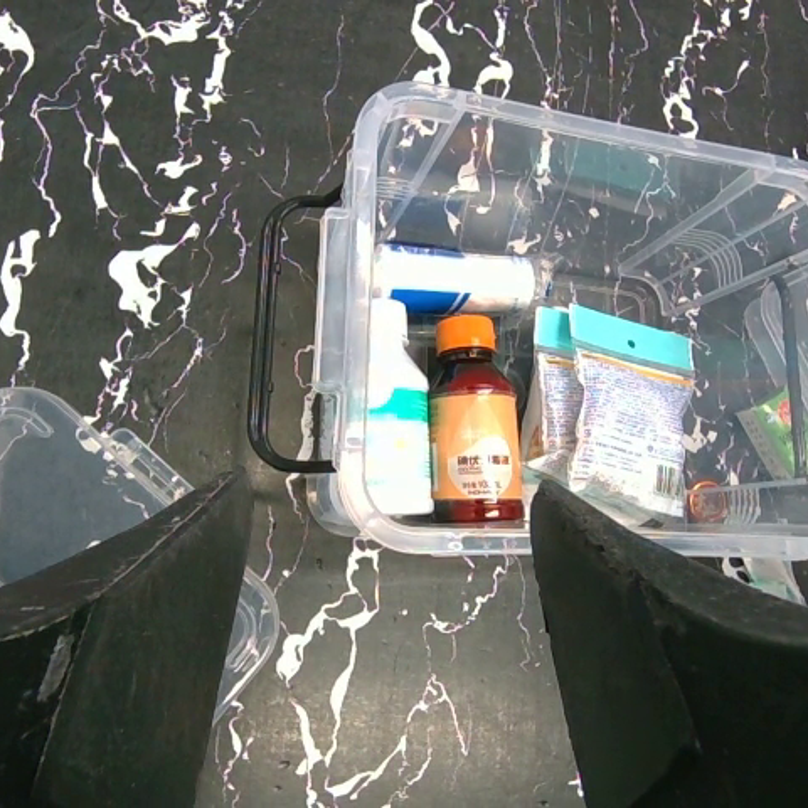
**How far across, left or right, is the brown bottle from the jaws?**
0.036 metres to the right.

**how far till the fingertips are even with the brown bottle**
0.119 metres.

